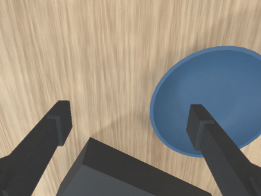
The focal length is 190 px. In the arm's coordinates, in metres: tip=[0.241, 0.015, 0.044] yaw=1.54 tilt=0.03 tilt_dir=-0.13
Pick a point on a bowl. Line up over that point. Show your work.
Bowl: pixel (223, 92)
Going straight down, the gripper lands at: (130, 74)
Error right in the image ≈ 0.081 m
Error up in the image ≈ -0.012 m
Image right, in the arm's axes = (cos(yaw), sin(yaw)) = (cos(1.54), sin(1.54)) = (0.031, 1.000)
Image up, in the arm's axes = (-sin(yaw), cos(yaw)) = (-1.000, 0.031)
Move = error right × image right + error up × image up = 0.081 × (0.031, 1.000) + (-0.012) × (-1.000, 0.031) = (0.015, 0.081) m
Target = tip + move = (0.241, 0.015) + (0.015, 0.081) = (0.256, 0.096) m
Length of the move = √(0.015² + 0.081²) = 0.082 m
Lined up before the move (within 0.02 m)? 0.082 ≥ 0.02, so no
